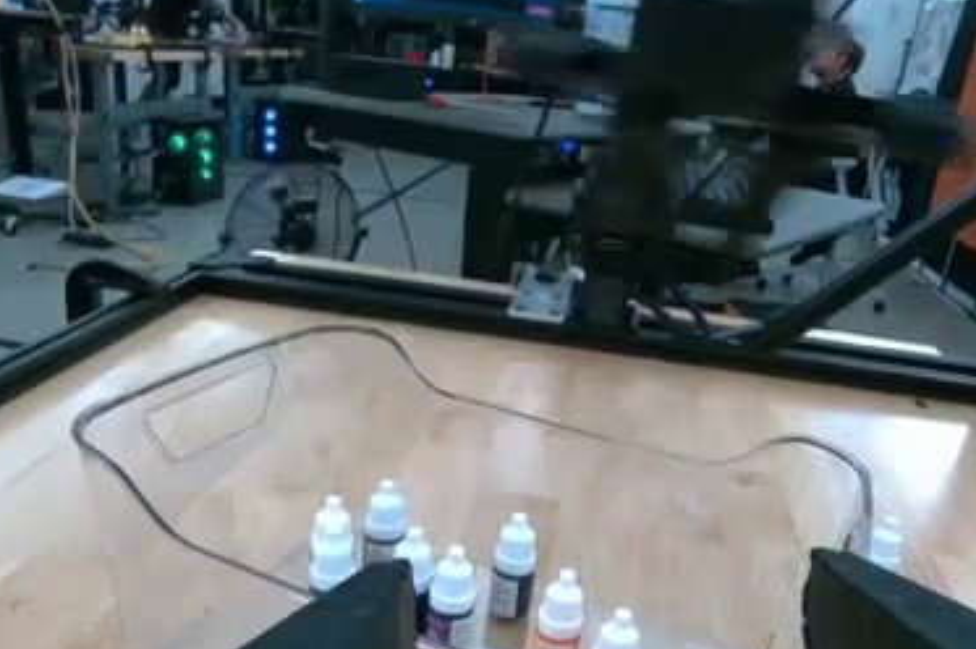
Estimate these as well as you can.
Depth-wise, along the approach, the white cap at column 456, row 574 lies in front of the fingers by 20.6 centimeters.
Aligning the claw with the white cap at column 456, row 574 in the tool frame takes 3.9 centimeters to the left and 11.7 centimeters down.
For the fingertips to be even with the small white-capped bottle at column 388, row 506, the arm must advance 25.2 centimeters.
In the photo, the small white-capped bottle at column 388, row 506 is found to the left of the gripper.
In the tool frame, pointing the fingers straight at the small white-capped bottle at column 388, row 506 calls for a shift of 7.3 centimeters to the left and 10.9 centimeters down.
